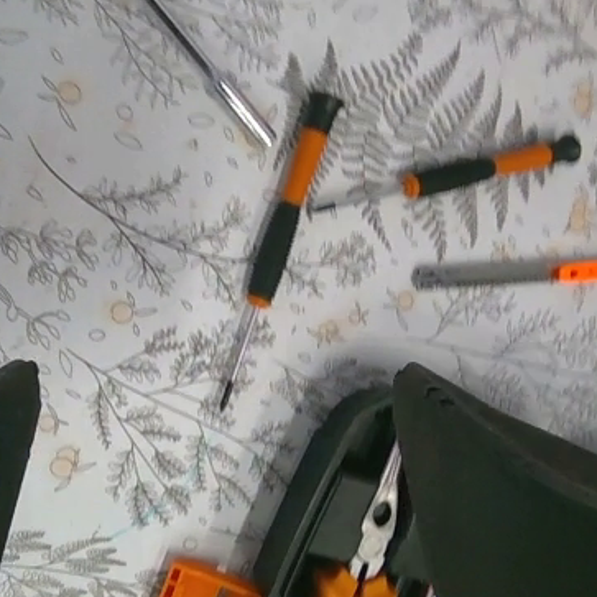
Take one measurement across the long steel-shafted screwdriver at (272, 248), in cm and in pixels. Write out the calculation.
True span: about 14.1 cm
Endpoints: (218, 405), (327, 94)
Span in the image = sqrt((327 - 218)^2 + (405 - 94)^2) = 330 px
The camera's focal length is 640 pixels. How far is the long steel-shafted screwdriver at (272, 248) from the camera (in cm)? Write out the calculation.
Distance = focal length * true span / span in the image = 640 * 14.1 / 330 = 27.3 cm
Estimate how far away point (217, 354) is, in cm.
27.9
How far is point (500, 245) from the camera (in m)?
0.32
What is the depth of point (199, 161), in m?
0.27
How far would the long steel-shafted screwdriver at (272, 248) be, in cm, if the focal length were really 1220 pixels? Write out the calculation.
Distance = focal length * true span / span in the image = 1220 * 14.1 / 330 = 52.1 cm
